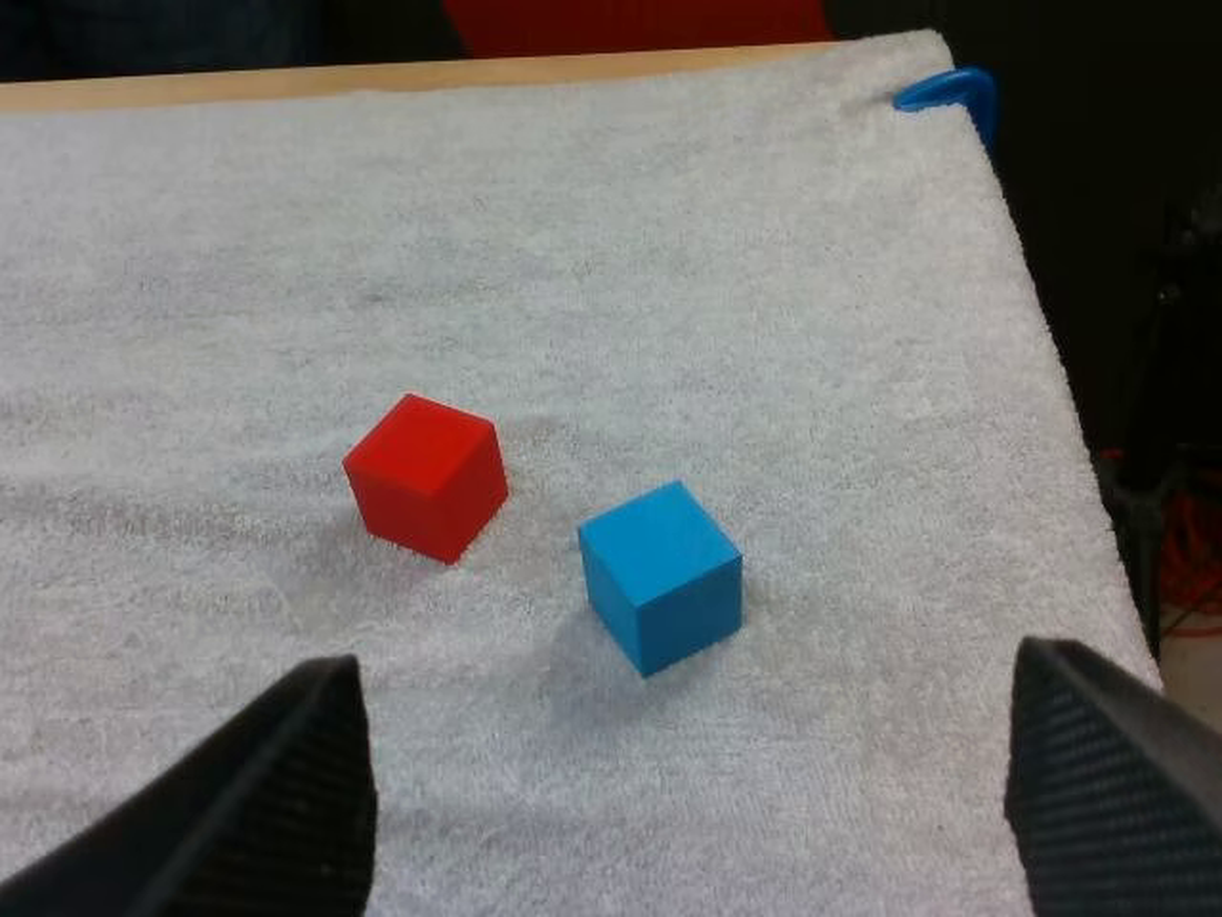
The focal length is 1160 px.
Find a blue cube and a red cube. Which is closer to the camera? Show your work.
Blue cube: pixel (663, 572), depth ≈ 35.1 cm
Red cube: pixel (426, 472), depth ≈ 39.4 cm
Depths: 35.1 < 39.4
Closer to the camera: blue cube
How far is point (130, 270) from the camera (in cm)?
54.0
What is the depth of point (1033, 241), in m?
1.057
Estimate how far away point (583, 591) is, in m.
0.397
